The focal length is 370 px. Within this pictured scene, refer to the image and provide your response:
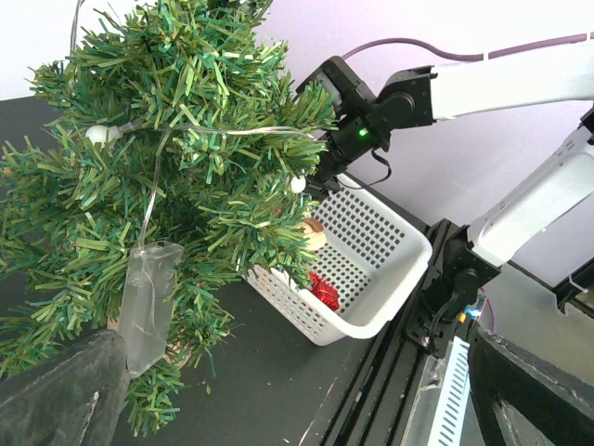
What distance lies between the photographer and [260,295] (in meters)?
0.514

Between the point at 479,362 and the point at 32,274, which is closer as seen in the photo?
the point at 479,362

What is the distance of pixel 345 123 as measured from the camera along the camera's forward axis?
18.62 inches

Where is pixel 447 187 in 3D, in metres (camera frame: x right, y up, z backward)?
(0.341, 0.088, -0.830)

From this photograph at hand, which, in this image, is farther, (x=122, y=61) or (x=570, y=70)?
(x=570, y=70)

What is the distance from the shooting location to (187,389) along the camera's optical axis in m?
0.391

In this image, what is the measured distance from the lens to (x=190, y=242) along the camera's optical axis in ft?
0.758

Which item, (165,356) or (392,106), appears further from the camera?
(392,106)

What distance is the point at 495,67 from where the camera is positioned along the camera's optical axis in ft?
1.241

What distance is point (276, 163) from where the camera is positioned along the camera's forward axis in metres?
0.219

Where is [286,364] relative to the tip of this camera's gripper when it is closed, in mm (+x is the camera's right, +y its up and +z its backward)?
(-16, -140, -358)

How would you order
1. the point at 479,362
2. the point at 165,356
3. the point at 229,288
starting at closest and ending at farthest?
the point at 479,362
the point at 165,356
the point at 229,288

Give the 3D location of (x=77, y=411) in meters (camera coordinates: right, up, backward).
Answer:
(-0.047, -0.040, -0.077)

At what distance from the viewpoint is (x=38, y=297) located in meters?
0.403

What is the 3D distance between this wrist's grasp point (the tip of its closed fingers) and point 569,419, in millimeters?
57

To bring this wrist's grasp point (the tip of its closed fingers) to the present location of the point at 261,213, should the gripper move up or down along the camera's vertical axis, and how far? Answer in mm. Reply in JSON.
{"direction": "up", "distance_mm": 40}

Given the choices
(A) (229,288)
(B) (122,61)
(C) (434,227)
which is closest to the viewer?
(B) (122,61)

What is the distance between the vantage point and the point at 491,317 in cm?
66.2

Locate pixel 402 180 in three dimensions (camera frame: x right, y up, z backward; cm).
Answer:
(24.9, 10.8, -87.6)

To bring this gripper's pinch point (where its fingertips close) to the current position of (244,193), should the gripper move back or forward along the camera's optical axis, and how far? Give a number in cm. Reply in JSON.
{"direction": "forward", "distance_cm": 11.2}

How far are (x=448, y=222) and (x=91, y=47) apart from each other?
80.8cm

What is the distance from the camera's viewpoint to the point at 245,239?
0.619 ft

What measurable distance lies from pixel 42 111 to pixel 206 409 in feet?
1.892

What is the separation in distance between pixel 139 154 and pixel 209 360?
0.950 feet

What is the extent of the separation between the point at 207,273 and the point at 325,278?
0.399 meters

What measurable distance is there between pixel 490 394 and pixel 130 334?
18.8 centimetres

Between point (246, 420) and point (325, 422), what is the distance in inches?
3.77
